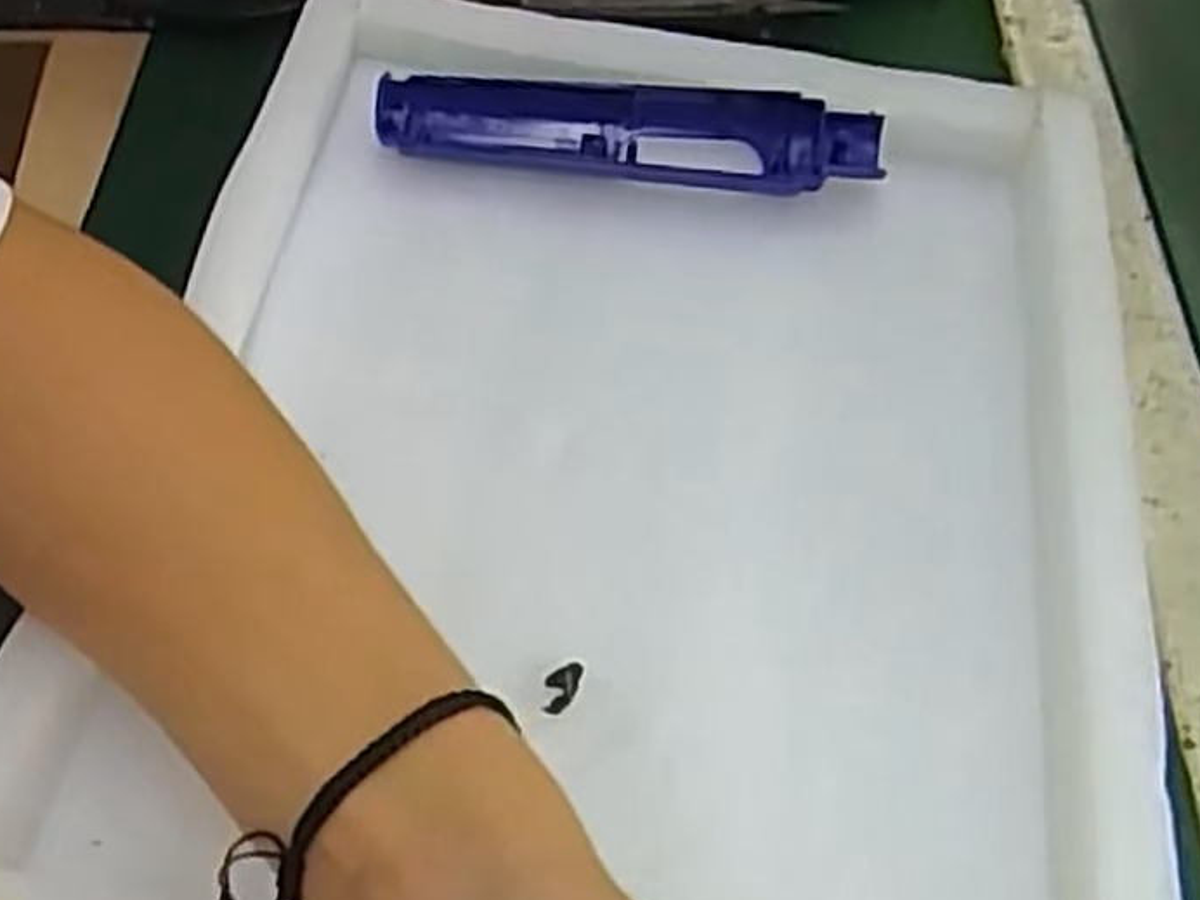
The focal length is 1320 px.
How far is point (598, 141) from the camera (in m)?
0.45
